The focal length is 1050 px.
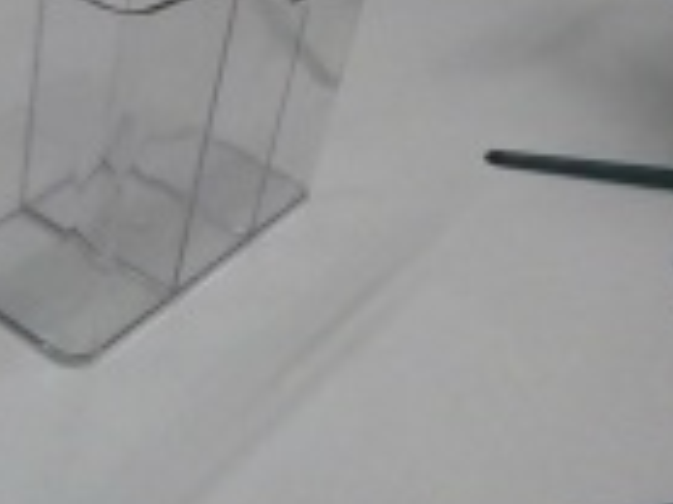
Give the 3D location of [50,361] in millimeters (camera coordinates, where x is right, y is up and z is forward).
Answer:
(-75, -29, 271)

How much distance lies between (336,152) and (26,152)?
6.55 inches

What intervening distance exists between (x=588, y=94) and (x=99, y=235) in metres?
0.300

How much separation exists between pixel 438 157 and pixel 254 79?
144mm

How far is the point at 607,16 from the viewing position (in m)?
0.579

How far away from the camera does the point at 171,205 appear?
272mm

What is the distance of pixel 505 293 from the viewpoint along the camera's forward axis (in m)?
0.348

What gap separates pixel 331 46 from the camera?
316 millimetres

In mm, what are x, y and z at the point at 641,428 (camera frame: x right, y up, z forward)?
(80, -47, 312)

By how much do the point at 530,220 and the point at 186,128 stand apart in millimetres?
167

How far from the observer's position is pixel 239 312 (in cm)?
30.6

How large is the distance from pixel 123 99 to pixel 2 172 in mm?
48

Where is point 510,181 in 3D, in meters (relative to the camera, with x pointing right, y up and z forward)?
(0.062, 0.027, 0.407)

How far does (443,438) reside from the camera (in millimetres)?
288

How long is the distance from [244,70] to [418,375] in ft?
0.324

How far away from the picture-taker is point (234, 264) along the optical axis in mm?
324

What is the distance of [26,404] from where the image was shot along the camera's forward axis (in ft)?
0.842

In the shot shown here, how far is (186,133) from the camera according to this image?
10.20 inches
